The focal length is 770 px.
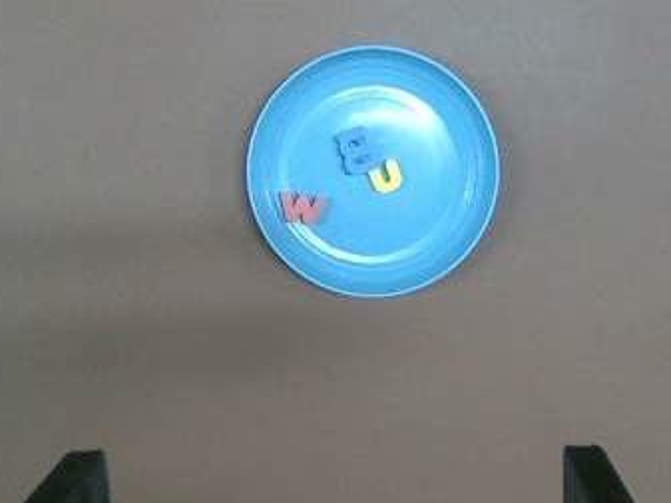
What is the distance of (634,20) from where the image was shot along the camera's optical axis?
595 mm

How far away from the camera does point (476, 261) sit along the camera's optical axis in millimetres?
634

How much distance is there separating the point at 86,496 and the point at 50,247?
531 millimetres

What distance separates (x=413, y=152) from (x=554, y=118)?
119 mm

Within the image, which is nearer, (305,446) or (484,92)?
(484,92)

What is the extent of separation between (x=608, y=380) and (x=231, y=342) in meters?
0.317

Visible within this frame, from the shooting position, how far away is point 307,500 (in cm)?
67.3

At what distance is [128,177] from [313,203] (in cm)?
15.1

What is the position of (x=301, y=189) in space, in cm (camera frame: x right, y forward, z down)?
(-2.6, 62.0, -5.0)

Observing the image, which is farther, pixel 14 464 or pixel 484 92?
pixel 14 464

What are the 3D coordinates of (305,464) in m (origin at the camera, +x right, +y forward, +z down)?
(-0.024, 0.668, 0.177)

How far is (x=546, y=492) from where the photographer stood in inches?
26.28

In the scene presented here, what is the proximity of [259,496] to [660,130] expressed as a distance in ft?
1.485

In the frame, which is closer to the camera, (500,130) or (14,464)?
(500,130)

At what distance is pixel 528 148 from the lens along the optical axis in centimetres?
61.6

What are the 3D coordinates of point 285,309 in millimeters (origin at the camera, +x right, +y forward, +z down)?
(-40, 645, 46)

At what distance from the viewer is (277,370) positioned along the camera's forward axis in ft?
2.148

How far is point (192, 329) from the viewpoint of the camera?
650 millimetres

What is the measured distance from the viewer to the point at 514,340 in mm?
645

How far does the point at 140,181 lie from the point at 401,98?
0.722 ft

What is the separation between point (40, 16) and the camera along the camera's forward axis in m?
0.608
